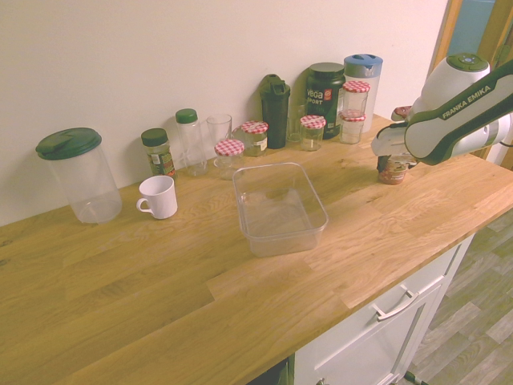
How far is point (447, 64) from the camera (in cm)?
56.8
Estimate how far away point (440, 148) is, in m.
0.532
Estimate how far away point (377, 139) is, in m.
0.734
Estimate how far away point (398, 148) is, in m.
0.749
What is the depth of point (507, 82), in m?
0.413
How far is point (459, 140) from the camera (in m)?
0.530
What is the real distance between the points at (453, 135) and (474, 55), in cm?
18.5
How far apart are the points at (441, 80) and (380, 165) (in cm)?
28.8
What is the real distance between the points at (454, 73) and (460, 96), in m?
0.116
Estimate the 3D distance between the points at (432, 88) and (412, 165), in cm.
28.9
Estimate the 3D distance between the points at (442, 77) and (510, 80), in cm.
18.1
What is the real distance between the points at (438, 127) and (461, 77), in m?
0.117
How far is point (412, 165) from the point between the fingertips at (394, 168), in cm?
4.4
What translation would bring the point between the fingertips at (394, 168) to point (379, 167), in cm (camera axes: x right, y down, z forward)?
-4.9, -0.1, -2.0
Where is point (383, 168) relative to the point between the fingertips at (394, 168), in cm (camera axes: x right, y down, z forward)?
-4.4, 0.3, -3.3
